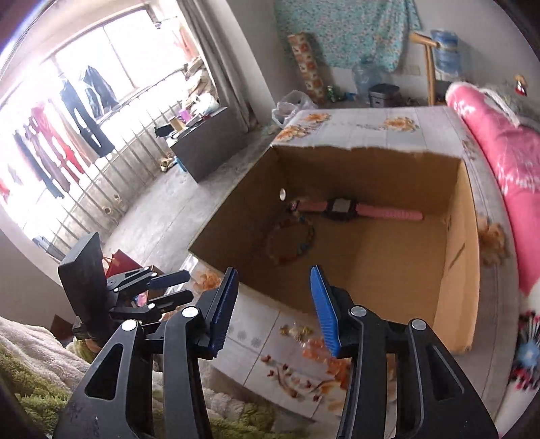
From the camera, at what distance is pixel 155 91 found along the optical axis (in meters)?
1.832

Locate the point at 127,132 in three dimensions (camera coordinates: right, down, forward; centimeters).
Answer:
(-172.8, -104.7, 179.6)

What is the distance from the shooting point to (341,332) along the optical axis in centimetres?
6.9

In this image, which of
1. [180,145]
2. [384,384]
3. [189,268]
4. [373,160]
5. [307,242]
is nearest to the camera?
[384,384]

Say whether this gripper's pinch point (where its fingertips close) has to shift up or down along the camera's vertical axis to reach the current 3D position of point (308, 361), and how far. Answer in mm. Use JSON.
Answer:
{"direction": "down", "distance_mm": 132}

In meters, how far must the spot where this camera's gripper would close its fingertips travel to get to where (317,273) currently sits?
0.035

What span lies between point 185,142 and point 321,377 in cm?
164.3

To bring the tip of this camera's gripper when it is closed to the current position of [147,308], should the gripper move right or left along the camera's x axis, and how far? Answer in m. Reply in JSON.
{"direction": "left", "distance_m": 0.145}

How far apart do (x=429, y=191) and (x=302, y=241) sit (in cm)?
21.1

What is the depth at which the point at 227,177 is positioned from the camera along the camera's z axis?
1.517m

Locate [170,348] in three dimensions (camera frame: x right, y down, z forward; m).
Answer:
(-0.035, 0.042, 0.053)

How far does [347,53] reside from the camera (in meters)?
1.363

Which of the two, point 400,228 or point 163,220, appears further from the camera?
point 163,220

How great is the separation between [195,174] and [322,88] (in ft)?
4.743

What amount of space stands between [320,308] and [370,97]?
1808mm

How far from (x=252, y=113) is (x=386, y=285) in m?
2.042

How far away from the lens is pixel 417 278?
21.8cm

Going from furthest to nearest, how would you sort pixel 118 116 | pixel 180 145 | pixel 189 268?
pixel 118 116, pixel 180 145, pixel 189 268

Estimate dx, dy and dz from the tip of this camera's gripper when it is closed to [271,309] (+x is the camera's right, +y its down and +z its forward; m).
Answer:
(-0.008, 0.084, 0.143)

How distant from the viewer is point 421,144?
370 millimetres

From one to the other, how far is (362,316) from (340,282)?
202 millimetres

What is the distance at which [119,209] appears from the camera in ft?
6.496

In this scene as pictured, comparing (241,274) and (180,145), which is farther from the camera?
(180,145)

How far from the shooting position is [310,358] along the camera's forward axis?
210 millimetres

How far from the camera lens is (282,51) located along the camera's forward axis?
1558 millimetres

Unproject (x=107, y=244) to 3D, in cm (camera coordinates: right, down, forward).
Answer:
(-190.5, 24.8, 176.6)
